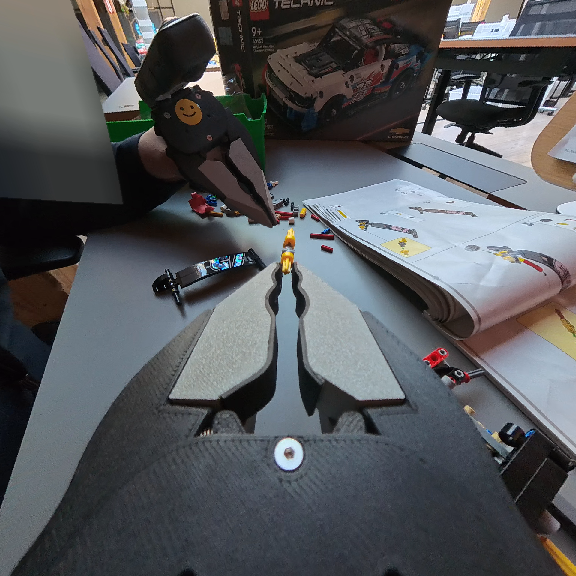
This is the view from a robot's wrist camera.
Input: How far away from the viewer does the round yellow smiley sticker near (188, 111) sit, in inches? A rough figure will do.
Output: 10 inches
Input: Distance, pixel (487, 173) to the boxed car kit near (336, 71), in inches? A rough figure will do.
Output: 15 inches
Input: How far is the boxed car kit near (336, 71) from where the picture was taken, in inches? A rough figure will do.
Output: 21 inches
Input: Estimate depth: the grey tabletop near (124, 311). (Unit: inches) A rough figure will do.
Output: 10 inches
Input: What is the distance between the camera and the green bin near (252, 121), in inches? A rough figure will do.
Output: 16 inches
